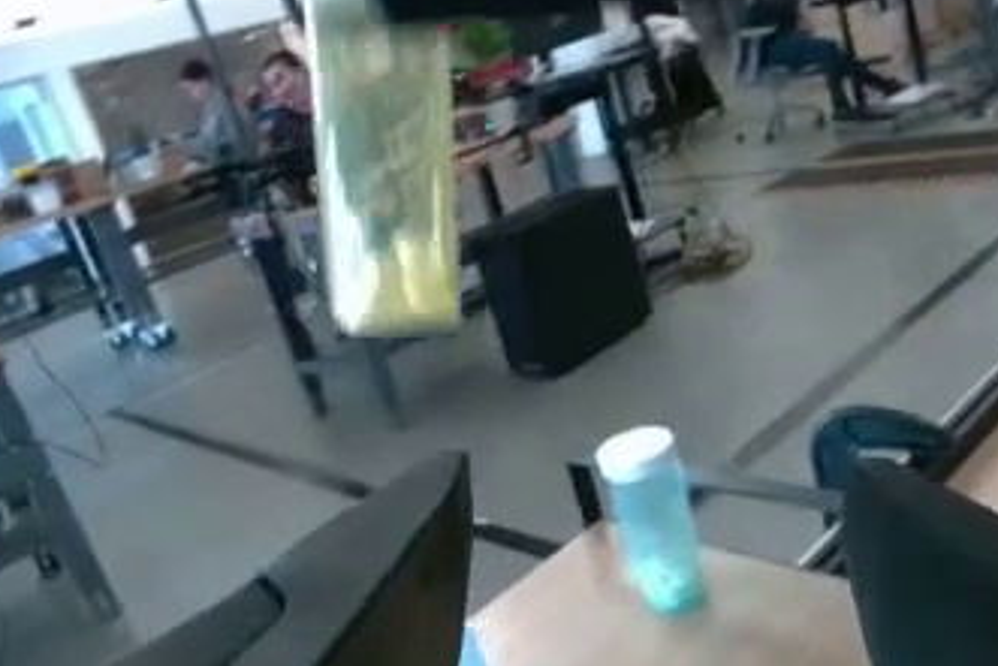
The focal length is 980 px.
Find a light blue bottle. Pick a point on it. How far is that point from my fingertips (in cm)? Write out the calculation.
Where the fingertips would meet: at (678, 504), depth ≈ 11.0 cm
Light blue bottle: at (637, 462), depth ≈ 32.8 cm
Forward = object depth - fingertip depth = 32.8 - 11.0 = 21.8 cm
Right of the fingertips ≈ 0.6 cm
Down from the fingertips ≈ 2.4 cm
Straight-line distance = √(forward² + right² + down²) = √(21.8² + 0.6² + 2.4²) = 21.9 cm
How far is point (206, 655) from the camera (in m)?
0.06
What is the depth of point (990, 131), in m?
5.18
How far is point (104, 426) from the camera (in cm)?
451.4
